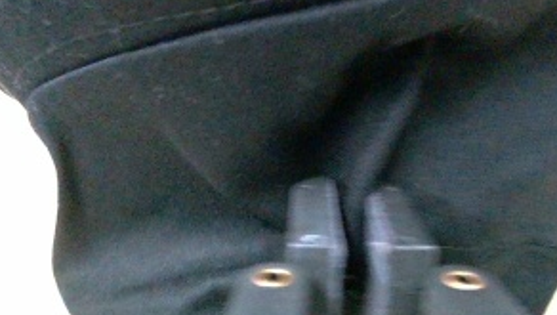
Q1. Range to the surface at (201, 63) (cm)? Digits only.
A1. 7.8

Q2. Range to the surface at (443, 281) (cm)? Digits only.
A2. 6.8

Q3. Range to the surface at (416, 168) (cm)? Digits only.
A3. 9.5

